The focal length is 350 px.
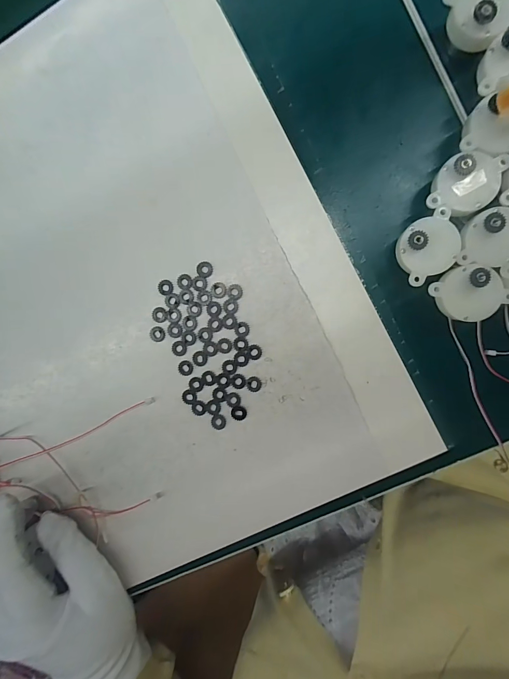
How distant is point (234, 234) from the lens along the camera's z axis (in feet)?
0.774

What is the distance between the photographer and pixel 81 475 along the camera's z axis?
26.0cm

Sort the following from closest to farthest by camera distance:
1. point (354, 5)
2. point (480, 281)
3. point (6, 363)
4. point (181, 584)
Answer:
point (480, 281) → point (354, 5) → point (6, 363) → point (181, 584)

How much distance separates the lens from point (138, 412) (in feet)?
0.826

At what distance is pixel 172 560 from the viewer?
261 mm

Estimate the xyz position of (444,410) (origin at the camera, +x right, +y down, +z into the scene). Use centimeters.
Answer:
(12.4, 4.6, 22.9)

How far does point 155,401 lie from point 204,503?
0.081 m

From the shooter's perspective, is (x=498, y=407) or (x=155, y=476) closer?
(x=498, y=407)

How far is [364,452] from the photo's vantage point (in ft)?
0.779

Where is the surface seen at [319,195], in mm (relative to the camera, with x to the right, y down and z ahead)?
(42, -93, 227)

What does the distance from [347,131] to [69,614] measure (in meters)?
0.356

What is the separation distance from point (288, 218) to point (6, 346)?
23.3cm

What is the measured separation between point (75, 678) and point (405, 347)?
312 millimetres

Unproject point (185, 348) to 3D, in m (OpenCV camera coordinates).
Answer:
(-0.048, 0.006, 0.245)

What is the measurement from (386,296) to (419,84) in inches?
5.14

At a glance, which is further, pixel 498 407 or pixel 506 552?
pixel 498 407

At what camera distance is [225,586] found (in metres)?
0.372

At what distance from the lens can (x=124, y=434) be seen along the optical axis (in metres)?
0.254

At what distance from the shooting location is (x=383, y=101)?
220 mm

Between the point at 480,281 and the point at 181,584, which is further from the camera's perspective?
the point at 181,584

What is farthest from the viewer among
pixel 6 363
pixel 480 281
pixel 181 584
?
pixel 181 584

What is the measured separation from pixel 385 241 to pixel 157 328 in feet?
0.534

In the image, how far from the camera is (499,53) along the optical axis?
188 mm
